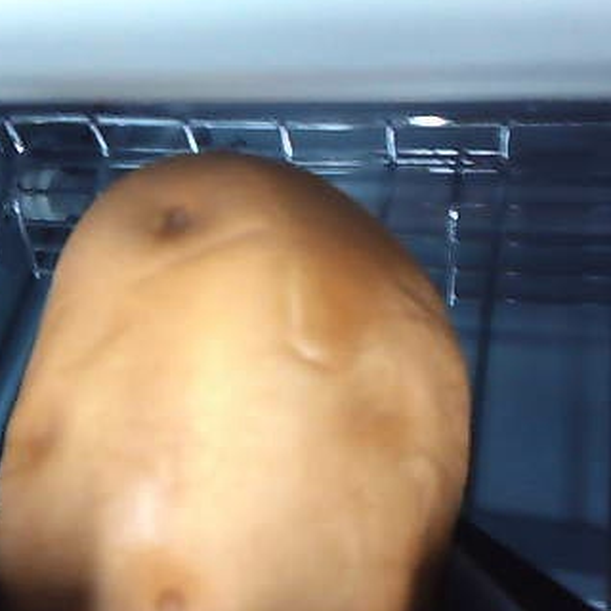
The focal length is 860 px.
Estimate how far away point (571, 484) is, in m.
0.187
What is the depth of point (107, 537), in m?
0.084
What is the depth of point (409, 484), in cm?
9.2
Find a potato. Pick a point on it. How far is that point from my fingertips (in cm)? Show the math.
Where the fingertips would meet: at (230, 518), depth: about 13.4 cm
Potato: at (228, 472), depth: about 8.3 cm
Forward = object depth - fingertip depth = 8.3 - 13.4 = -5.1 cm
Right of the fingertips: about 0.0 cm
Down from the fingertips: about -1.4 cm
Straight-line distance = sqrt(forward^2 + right^2 + down^2) = sqrt((-5.1)^2 + 0.0^2 + (-1.4)^2) = 5.3 cm
